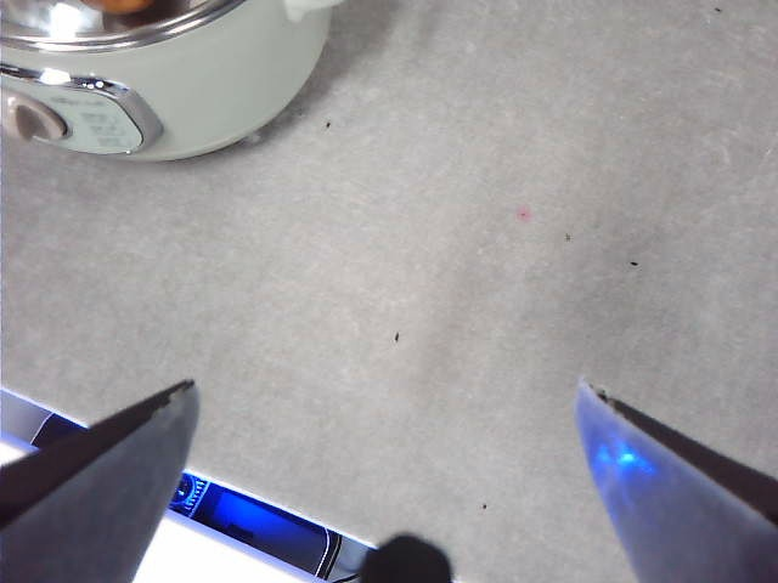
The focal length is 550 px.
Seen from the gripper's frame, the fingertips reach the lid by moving 162 mm to the left, 96 mm up and 171 mm forward.
